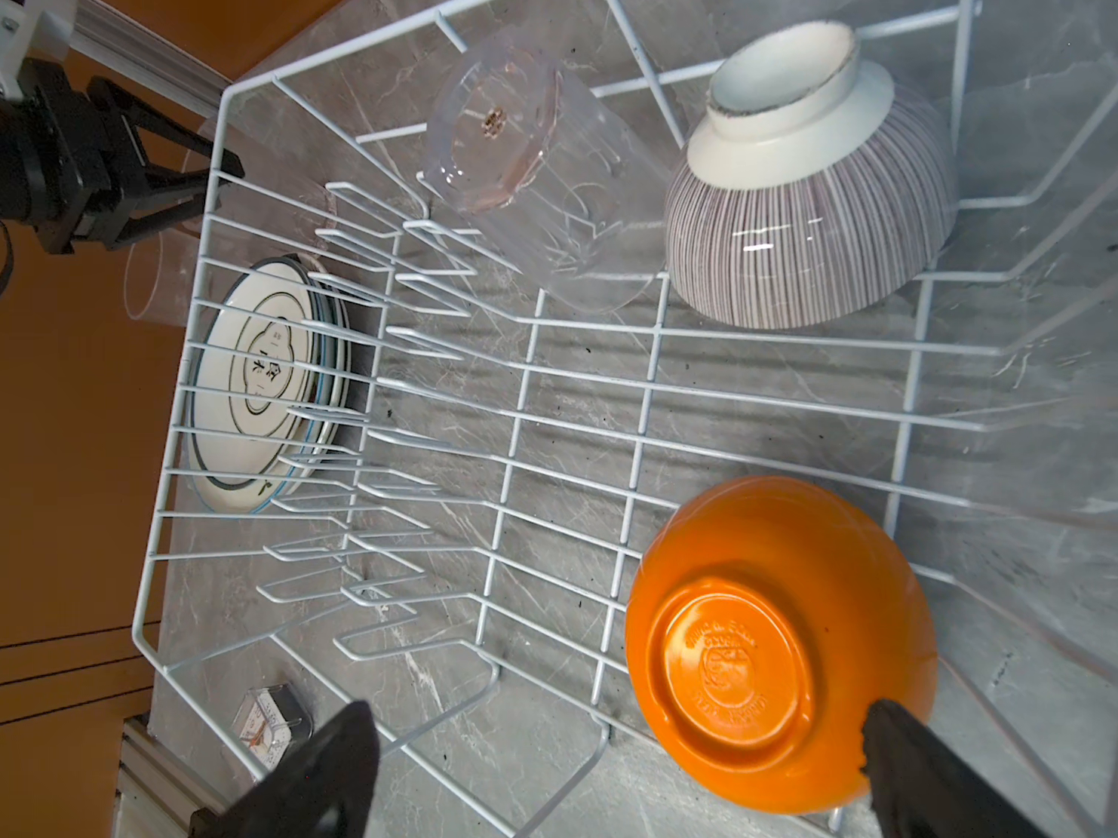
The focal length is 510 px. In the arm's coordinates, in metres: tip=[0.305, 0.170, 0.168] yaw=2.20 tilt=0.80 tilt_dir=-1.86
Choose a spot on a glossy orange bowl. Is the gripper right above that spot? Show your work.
Glossy orange bowl: at (780, 628)
Going straight down, the gripper lands at: (740, 640)
Offset right in the image ≈ 0.012 m
Offset up in the image ≈ 0.005 m
Image right, in the arm's axes = (cos(yaw), sin(yaw)) = (cos(2.20), sin(2.20)) = (-0.589, 0.808)
Image up, in the arm's axes = (-sin(yaw), cos(yaw)) = (-0.808, -0.589)
Move = offset right · image right + offset up · image up = 0.012 · (-0.589, 0.808) + 0.005 · (-0.808, -0.589) = (-0.011, 0.007) m
New position = tip + move = (0.305, 0.170) + (-0.011, 0.007) = (0.294, 0.177) m
Length of the move = √((-0.011)² + 0.007²) = 0.013 m
Lined up (within 0.02 m)? 0.013 < 0.02, so yes
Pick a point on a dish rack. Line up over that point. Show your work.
Dish rack: at (503, 386)
Going straight down, the gripper lands at: (740, 640)
Offset right in the image ≈ -0.180 m
Offset up in the image ≈ 0.113 m
Image right, in the arm's axes = (cos(yaw), sin(yaw)) = (cos(2.20), sin(2.20)) = (-0.589, 0.808)
Image up, in the arm's axes = (-sin(yaw), cos(yaw)) = (-0.808, -0.589)
Move = offset right · image right + offset up · image up = -0.180 · (-0.589, 0.808) + 0.113 · (-0.808, -0.589) = (0.015, -0.212) m
New position = tip + move = (0.305, 0.170) + (0.015, -0.212) = (0.320, -0.042) m
Length of the move = √(0.015² + (-0.212)²) = 0.213 m
Lined up before moving (within 0.02 m)? 0.213 ≥ 0.02, so no
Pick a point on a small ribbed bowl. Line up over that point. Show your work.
Small ribbed bowl: at (790, 254)
Going straight down, the gripper lands at: (740, 640)
Offset right in the image ≈ 0.020 m
Offset up in the image ≈ 0.117 m
Image right, in the arm's axes = (cos(yaw), sin(yaw)) = (cos(2.20), sin(2.20)) = (-0.589, 0.808)
Image up, in the arm's axes = (-sin(yaw), cos(yaw)) = (-0.808, -0.589)
Move = offset right · image right + offset up · image up = 0.020 · (-0.589, 0.808) + 0.117 · (-0.808, -0.589) = (-0.106, -0.053) m
New position = tip + move = (0.305, 0.170) + (-0.106, -0.053) = (0.199, 0.117) m
Length of the move = √((-0.106)² + (-0.053)²) = 0.119 m
Lined up before moving (within 0.02 m)? 0.119 ≥ 0.02, so no
